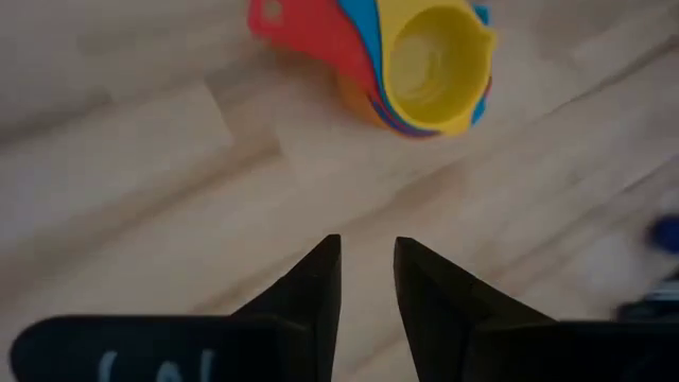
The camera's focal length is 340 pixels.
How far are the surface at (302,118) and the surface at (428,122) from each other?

8.7 cm

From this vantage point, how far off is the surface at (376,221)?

28.2 cm

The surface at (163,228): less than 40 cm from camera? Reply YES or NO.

YES

